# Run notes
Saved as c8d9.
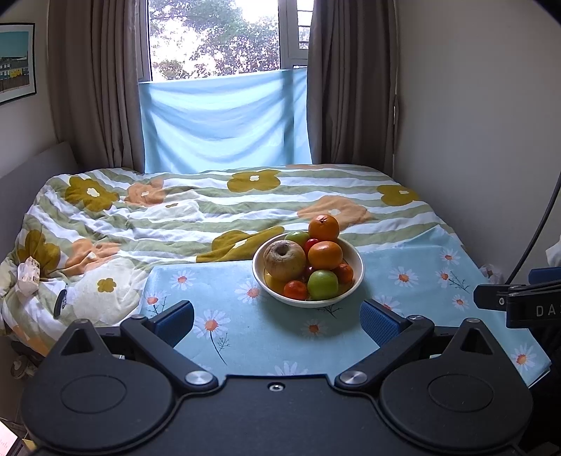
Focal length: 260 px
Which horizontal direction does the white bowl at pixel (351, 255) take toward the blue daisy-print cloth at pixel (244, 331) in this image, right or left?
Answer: left
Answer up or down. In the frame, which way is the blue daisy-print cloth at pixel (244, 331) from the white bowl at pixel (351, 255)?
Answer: down
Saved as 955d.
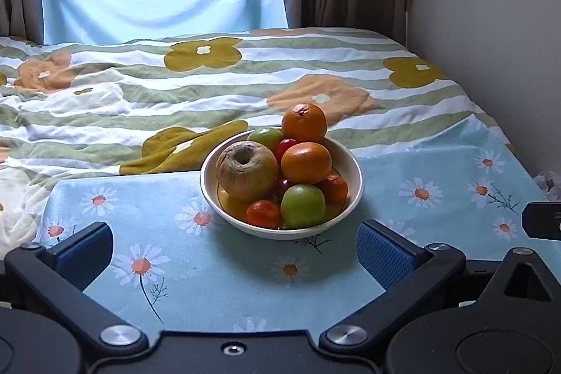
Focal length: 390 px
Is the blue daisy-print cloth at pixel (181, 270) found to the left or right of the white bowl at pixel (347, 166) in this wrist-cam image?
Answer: left
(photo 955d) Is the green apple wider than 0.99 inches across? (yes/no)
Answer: yes
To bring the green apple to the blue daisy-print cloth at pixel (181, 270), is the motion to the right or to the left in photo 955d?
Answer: left
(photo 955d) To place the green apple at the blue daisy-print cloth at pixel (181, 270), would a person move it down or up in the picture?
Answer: down
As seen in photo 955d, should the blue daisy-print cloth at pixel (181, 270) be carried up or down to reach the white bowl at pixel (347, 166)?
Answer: up
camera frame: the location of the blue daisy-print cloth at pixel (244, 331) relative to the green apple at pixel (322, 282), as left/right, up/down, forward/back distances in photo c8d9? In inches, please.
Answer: left by 4.7, down by 3.0, back by 0.5
